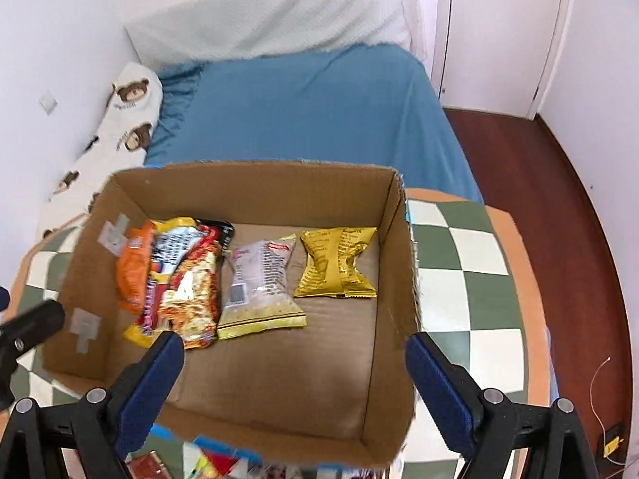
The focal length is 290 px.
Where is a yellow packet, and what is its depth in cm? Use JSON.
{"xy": [331, 272], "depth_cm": 27.8}
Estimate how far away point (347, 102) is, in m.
0.958
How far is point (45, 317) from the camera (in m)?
0.104
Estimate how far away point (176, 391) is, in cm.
27.6
